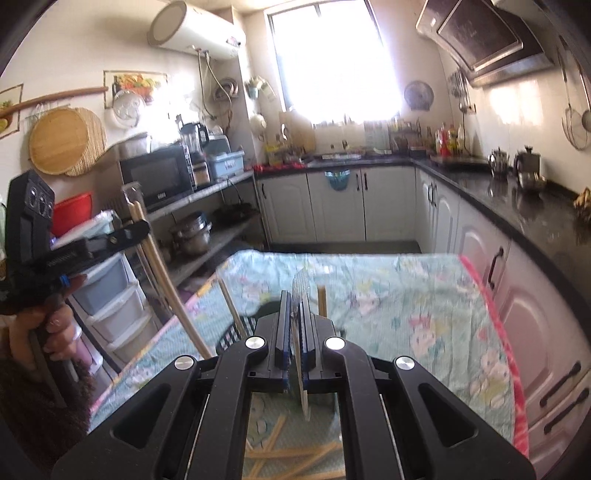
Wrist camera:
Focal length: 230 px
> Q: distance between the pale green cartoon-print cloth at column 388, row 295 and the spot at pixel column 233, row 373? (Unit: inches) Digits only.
19.4
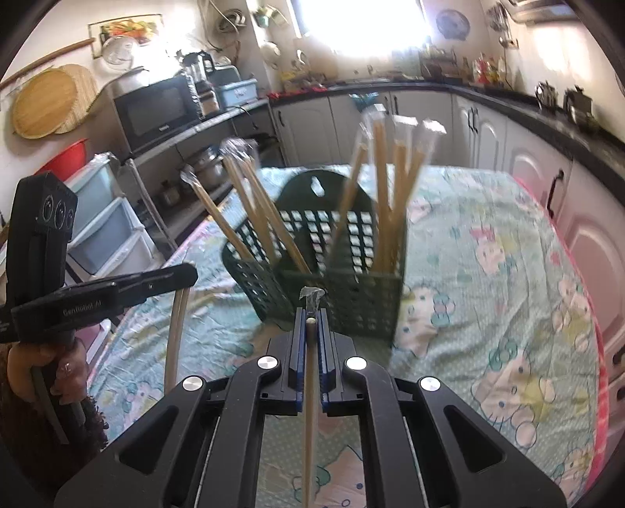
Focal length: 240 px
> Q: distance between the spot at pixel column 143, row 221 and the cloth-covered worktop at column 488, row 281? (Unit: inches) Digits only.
51.0
